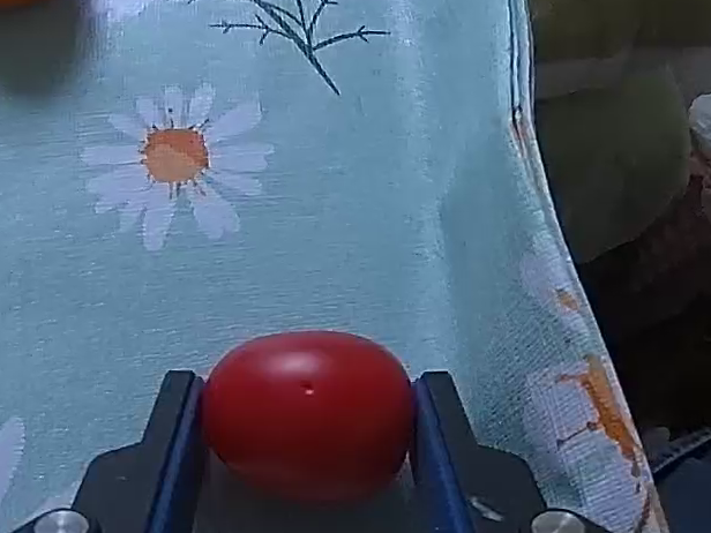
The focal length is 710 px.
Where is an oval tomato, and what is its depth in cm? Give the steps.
Location: (307, 413)
Edge pixels: (202, 416), (414, 416)
Span in the image = 414 - 202 = 212 px
Actual span ≈ 3.4 cm
Distance = focal length * actual span / span in the image = 710 * 3.4 / 212 = 11.4 cm
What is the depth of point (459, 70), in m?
0.152
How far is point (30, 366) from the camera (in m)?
0.129
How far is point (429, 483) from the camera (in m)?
0.098
